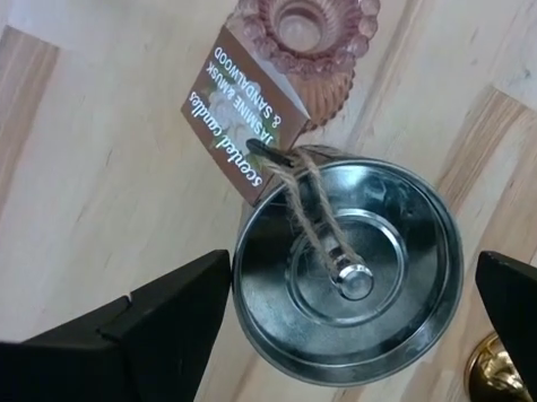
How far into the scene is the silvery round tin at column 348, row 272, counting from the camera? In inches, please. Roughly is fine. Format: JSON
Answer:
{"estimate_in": 4}
